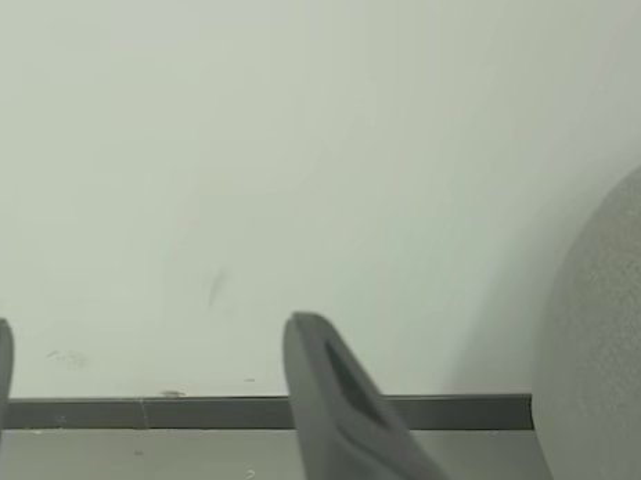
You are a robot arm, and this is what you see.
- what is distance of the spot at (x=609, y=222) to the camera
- 18.6 inches.
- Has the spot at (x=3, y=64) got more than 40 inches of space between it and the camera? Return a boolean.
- False
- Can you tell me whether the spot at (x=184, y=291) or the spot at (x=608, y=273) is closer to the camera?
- The spot at (x=608, y=273).
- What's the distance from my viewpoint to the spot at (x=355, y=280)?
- 24.3 inches.
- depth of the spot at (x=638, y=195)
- 18.1 inches.
